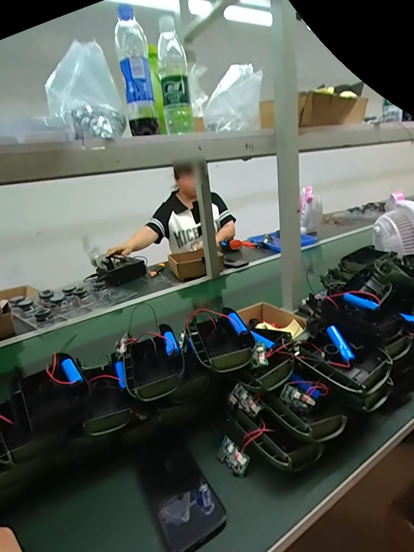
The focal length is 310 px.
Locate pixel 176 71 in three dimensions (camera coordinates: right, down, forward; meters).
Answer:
(-0.066, -0.446, 0.676)

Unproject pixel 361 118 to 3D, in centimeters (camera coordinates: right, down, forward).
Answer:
(49.4, -50.3, 99.2)

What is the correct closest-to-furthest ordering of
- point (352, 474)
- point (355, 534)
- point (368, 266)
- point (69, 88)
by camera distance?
point (352, 474) < point (69, 88) < point (368, 266) < point (355, 534)

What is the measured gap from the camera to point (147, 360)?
53.0cm

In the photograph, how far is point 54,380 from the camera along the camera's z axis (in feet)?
1.576

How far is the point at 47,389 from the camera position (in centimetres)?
47.4

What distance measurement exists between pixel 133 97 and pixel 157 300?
0.706 m

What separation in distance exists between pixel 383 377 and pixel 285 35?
28.43 inches

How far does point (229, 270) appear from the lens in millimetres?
1333

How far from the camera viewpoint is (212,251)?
1250mm

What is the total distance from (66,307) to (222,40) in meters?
1.058

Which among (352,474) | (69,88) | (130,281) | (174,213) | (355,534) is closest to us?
(352,474)

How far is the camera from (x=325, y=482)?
16.74 inches

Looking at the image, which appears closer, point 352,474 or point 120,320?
point 352,474

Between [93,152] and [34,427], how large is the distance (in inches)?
17.50

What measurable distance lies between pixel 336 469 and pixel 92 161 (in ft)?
2.091

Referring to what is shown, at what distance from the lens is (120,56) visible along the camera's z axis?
61.5 cm

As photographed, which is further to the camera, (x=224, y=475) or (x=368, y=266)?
(x=368, y=266)

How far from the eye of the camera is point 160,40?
25.20 inches

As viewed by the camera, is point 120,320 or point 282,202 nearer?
point 282,202

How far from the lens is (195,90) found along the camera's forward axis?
96.4cm

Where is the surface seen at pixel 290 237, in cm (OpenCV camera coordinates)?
(22.8, -10.7, 85.5)

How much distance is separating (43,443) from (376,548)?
94.1 centimetres
